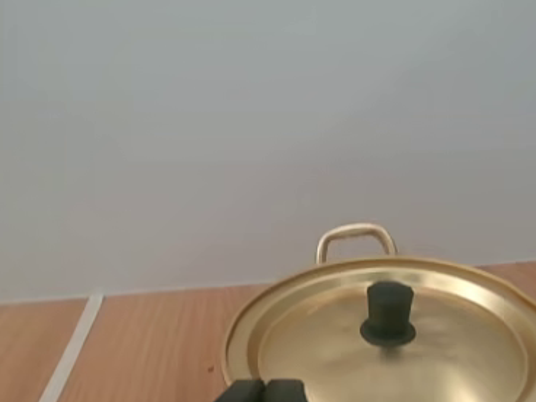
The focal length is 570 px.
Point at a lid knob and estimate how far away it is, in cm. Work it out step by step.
Position in the image: (386, 328)
Edges: (387, 281), (387, 345)
Span in the image = 345 - 281 = 64 px
Physical span: about 3.1 cm
Depth = focal length * physical span / span in the image = 570 * 3.1 / 64 = 27.6 cm
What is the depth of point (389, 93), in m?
0.434
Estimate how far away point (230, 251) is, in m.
0.482
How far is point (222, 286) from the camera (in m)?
0.496
